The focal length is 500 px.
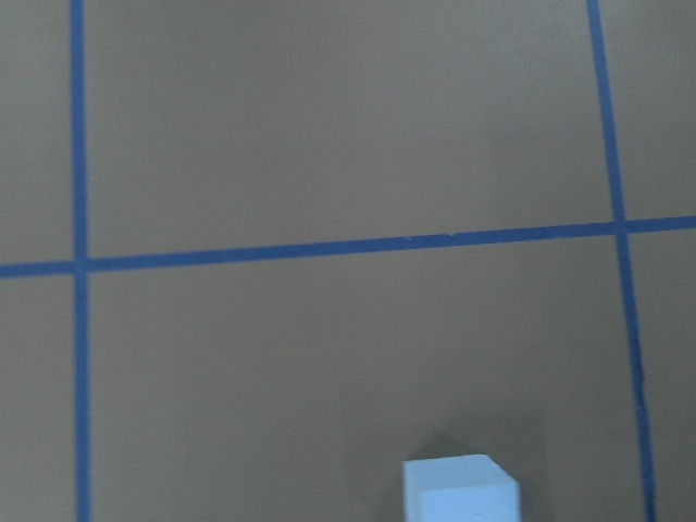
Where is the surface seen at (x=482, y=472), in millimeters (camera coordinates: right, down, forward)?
(85, 133, 320)

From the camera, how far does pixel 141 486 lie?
34.0cm

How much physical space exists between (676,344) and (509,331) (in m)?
0.130

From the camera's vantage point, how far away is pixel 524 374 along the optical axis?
367mm

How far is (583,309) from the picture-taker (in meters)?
0.374

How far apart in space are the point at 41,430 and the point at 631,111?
485 millimetres

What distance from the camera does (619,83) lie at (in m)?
0.390

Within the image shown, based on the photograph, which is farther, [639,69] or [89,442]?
[639,69]

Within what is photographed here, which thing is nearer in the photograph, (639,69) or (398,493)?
(398,493)

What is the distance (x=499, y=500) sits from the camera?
0.299 meters

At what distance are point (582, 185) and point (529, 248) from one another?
6.5 centimetres

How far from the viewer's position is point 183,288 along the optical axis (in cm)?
35.3

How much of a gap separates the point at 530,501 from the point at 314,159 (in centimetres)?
29.0

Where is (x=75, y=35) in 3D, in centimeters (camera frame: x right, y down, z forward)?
(-19.5, -16.3, 36.0)

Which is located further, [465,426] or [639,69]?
[639,69]

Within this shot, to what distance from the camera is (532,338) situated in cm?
36.9

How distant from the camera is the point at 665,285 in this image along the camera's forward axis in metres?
0.380

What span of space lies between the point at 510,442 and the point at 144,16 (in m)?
0.405

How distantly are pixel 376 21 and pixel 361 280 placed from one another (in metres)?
0.195

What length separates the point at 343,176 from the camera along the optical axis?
368mm

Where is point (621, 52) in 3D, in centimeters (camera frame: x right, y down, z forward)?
(21.3, -16.4, 39.2)
